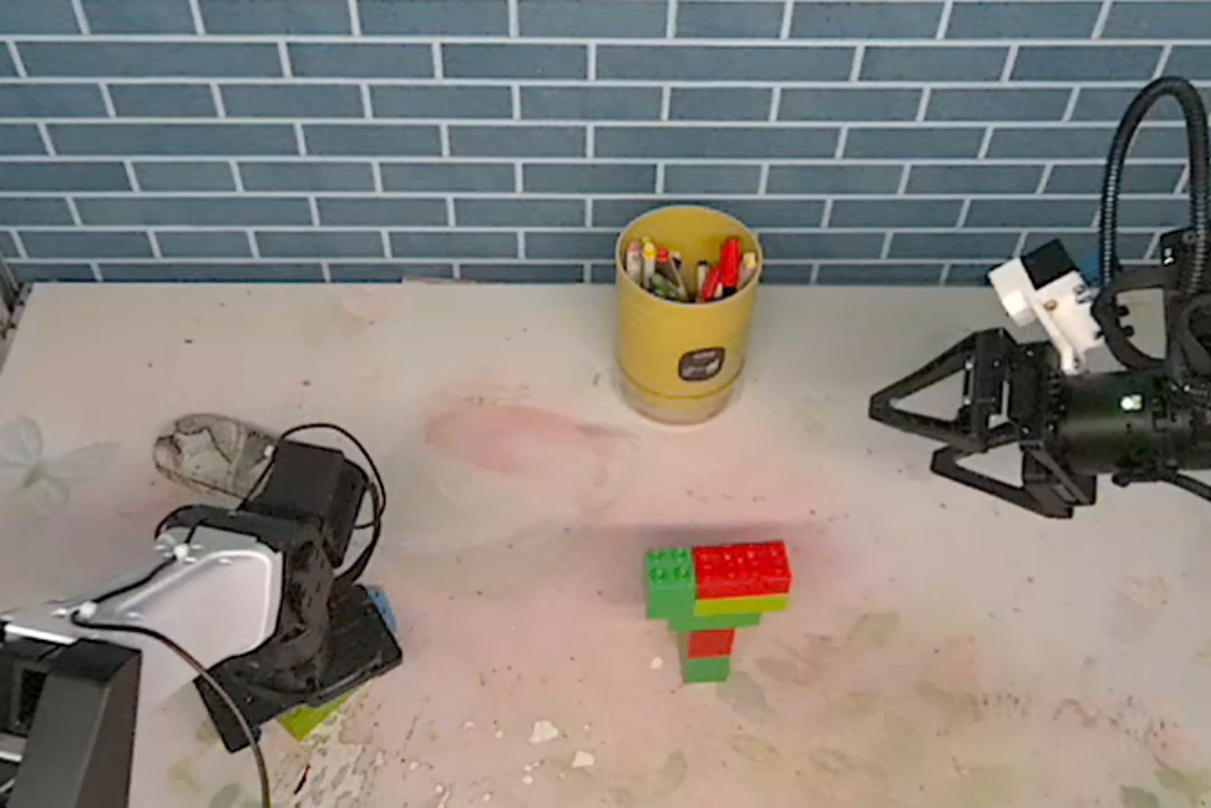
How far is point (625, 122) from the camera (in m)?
1.129
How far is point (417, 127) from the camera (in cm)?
113.4
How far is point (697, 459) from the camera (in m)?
1.121
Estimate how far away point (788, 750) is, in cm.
95.1
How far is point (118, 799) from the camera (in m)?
0.524
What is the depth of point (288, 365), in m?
1.188
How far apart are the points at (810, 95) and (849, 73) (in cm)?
3.6
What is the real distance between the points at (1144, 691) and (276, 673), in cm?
62.6
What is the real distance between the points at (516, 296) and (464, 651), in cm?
37.7
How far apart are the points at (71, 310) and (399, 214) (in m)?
0.318
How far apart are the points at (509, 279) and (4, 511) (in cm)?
48.2
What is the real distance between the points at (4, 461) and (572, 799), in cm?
56.3
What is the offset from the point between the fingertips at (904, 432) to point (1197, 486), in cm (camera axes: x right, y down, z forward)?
12.0, 2.6, -12.5
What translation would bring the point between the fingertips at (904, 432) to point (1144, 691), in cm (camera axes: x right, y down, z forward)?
22.0, 19.4, 17.3
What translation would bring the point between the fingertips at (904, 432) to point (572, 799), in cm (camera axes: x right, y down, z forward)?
-20.2, 25.8, 11.8
